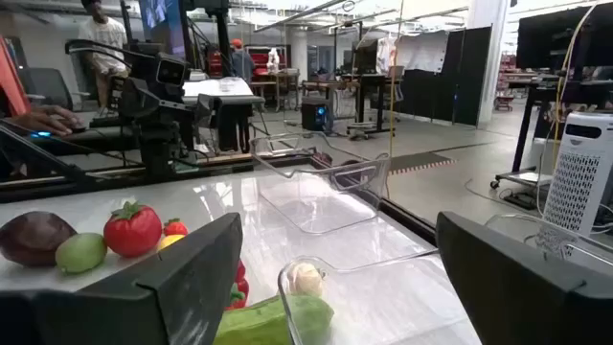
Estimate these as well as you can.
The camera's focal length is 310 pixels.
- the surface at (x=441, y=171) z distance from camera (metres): 3.2
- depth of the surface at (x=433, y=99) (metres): 5.4
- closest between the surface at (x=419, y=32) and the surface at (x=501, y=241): surface at (x=501, y=241)
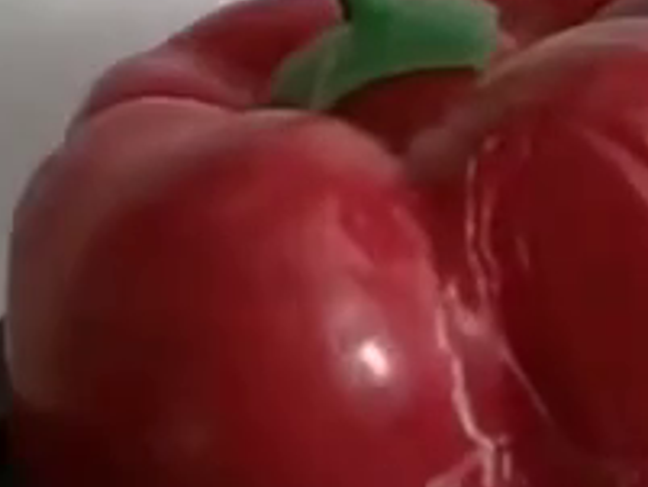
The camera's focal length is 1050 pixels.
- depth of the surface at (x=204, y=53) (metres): 0.1
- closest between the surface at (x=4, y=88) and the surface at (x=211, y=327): surface at (x=211, y=327)
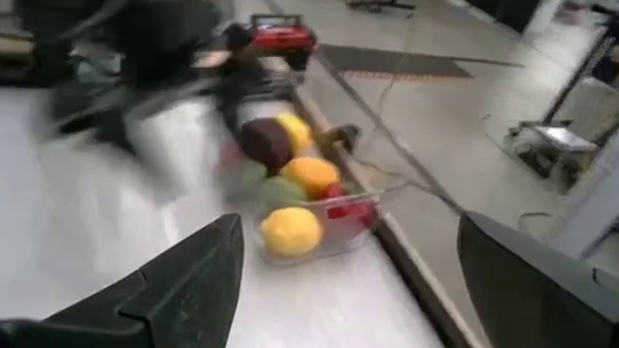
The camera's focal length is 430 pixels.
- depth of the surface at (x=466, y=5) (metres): 5.3
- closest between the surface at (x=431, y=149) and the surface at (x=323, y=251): surface at (x=323, y=251)
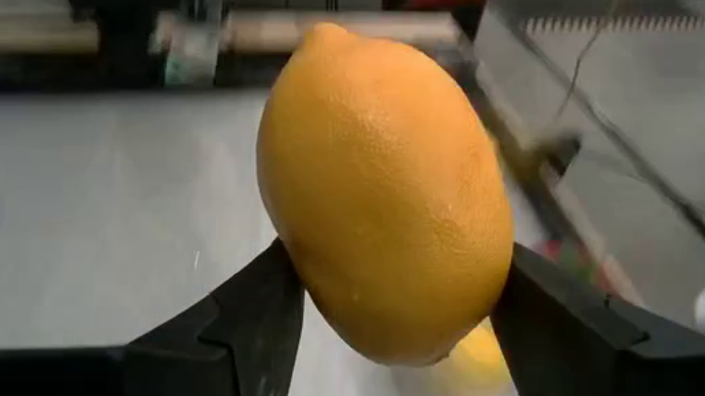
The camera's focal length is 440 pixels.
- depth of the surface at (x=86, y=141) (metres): 0.4
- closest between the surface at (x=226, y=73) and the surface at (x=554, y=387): surface at (x=554, y=387)
